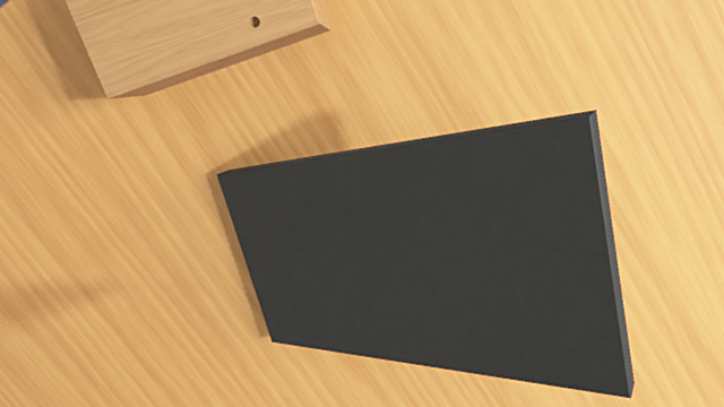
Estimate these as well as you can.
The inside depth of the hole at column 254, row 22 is 0.4 centimetres.
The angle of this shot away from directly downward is 15 deg.
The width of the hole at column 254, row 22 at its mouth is 0.5 centimetres.
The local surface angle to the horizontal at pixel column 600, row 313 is 30 deg.
